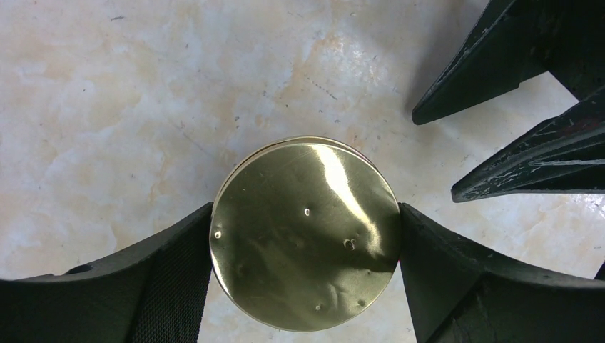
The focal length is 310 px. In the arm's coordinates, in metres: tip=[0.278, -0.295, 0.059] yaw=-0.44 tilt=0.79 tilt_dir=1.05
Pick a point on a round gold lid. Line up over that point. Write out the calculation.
Round gold lid: at (305, 230)
Where the gripper would land: (307, 211)
Error right in the picture: about -0.002 m
Error up in the picture: about -0.003 m
Picture right, in the arm's axes = (cos(yaw), sin(yaw)) = (cos(-0.44), sin(-0.44)) = (0.905, -0.426)
Picture up, in the arm's axes = (-sin(yaw), cos(yaw)) = (0.426, 0.905)
Move = error right * picture right + error up * picture up = -0.002 * (0.905, -0.426) + (-0.003) * (0.426, 0.905) = (-0.003, -0.002) m
Goal = tip + move = (0.278, -0.295) + (-0.003, -0.002) = (0.275, -0.297) m
Distance to move = sqrt((-0.003)^2 + (-0.002)^2) = 0.004 m
Already lined up (within 0.02 m)? 0.004 < 0.02, so yes
